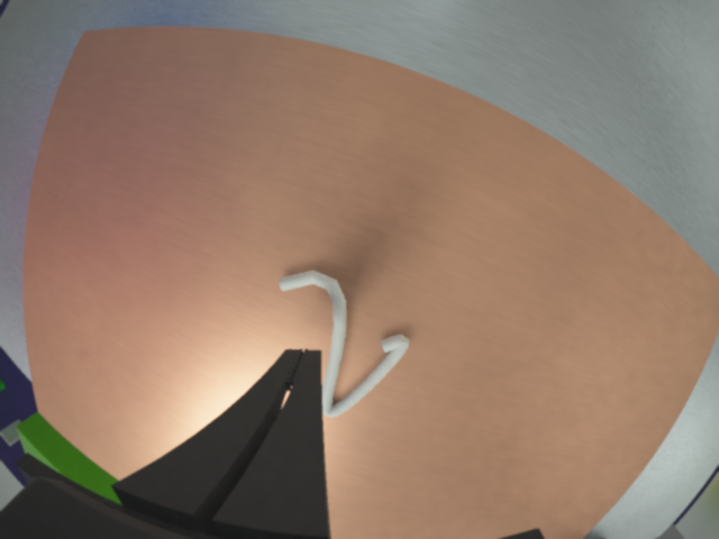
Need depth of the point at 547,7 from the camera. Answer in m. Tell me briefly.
Close to 0.129 m.
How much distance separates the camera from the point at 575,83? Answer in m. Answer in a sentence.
I'd say 0.138 m.
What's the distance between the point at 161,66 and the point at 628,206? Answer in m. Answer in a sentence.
I get 0.318 m.
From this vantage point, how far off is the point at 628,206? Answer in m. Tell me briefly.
Close to 0.148 m.
